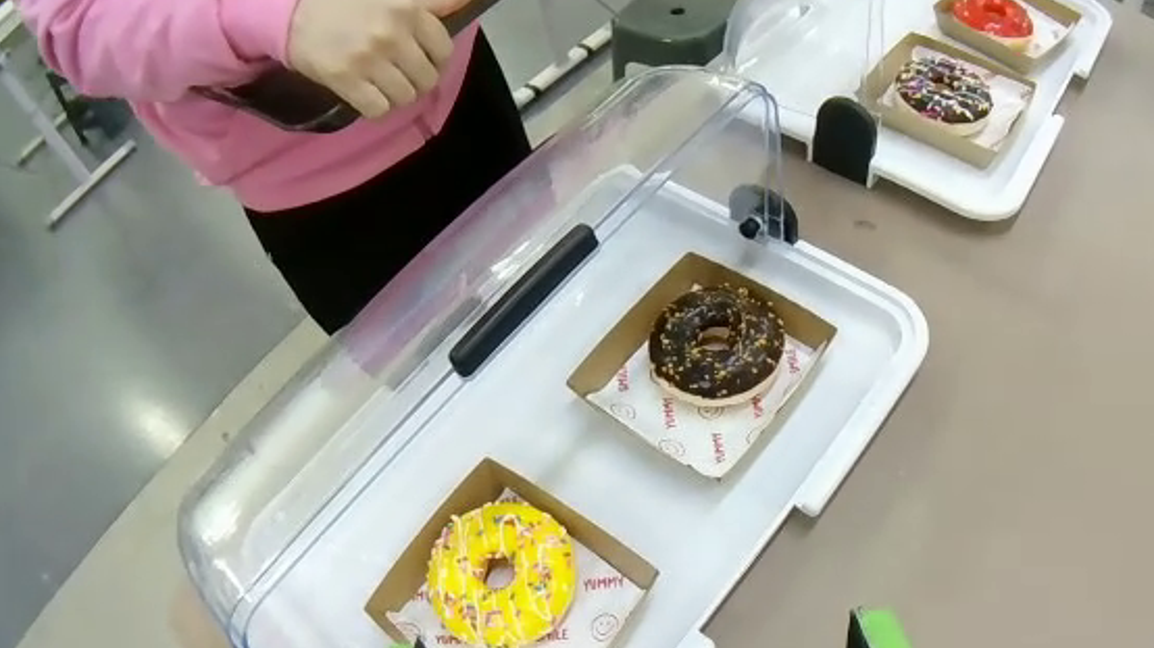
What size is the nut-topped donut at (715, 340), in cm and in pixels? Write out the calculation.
True size ~ 9.3 cm
Opposite edges: (648, 345), (784, 345)
Size in the image = 784 - 648 = 136 px
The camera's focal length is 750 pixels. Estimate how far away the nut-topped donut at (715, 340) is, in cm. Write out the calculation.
Depth = focal length * true size / size in the image = 750 * 9.3 / 136 = 51.3 cm
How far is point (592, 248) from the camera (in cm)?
35.9
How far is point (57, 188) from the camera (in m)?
2.520
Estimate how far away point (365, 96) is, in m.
0.420
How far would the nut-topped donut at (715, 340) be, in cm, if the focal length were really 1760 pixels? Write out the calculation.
Depth = focal length * true size / size in the image = 1760 * 9.3 / 136 = 120.4 cm
